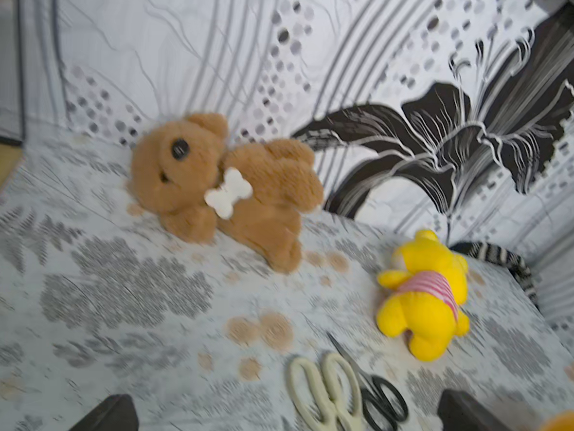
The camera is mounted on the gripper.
the cream shears seen at (333, 412) range from camera	32.0 centimeters
jaw alignment to the cream shears seen at (333, 412)	5.2 centimeters right, then 21.3 centimeters down
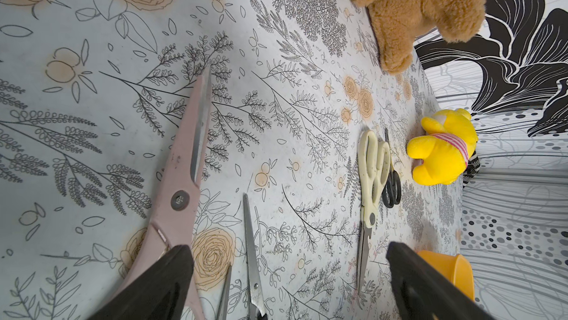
the pale pink scissors seen at (182, 171) range from camera	13.5 centimeters
jaw alignment to the pale pink scissors seen at (182, 171)	6.5 centimeters left, then 0.6 centimeters up
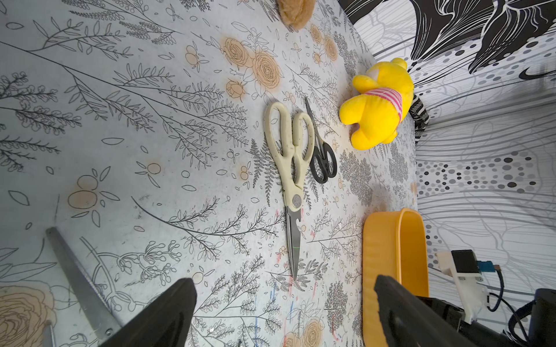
the cream kitchen shears seen at (290, 162) range from camera	23.2 centimeters
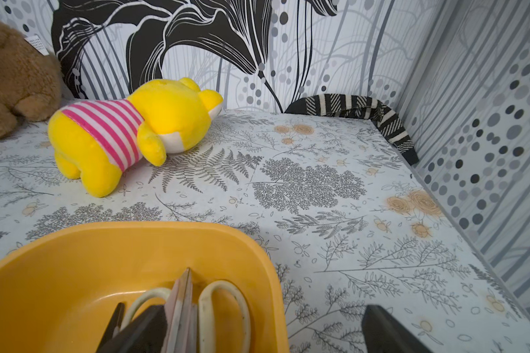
the storage box seen at (52, 266) range from camera	13.9 centimeters
